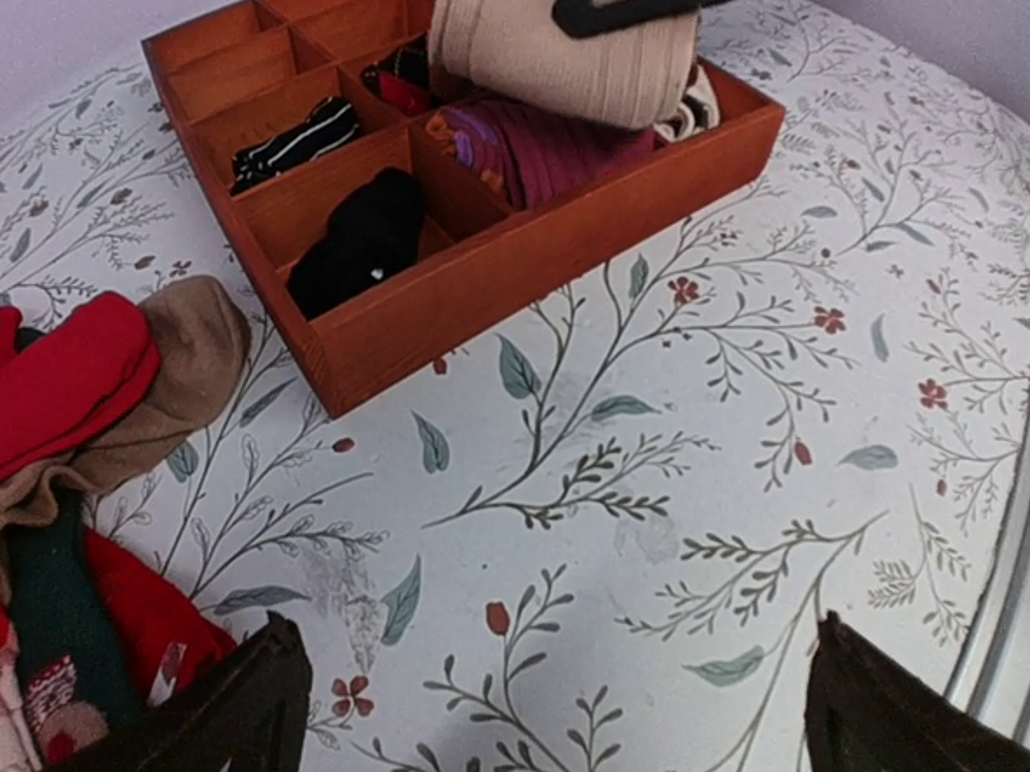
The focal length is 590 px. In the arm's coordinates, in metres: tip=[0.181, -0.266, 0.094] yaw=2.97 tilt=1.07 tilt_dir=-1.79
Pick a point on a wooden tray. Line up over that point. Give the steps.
Wooden tray: pixel (241, 70)
Where the gripper would land: (529, 695)
Offset right in the picture ≈ -0.195 m
Offset up in the picture ≈ 0.320 m
Picture right, in the arm's axes = (cos(yaw), sin(yaw)) = (cos(2.97), sin(2.97)) = (-0.985, 0.171)
Picture up, in the arm's axes = (-sin(yaw), cos(yaw)) = (-0.171, -0.985)
Move = offset right * picture right + offset up * picture up = -0.195 * (-0.985, 0.171) + 0.320 * (-0.171, -0.985) = (0.137, -0.349) m
New position = tip + move = (0.181, -0.266) + (0.137, -0.349) = (0.318, -0.615) m
Length of the move = sqrt(0.137^2 + (-0.349)^2) = 0.375 m
Lined up to begin with (within 0.02 m)? 0.375 >= 0.02, so no
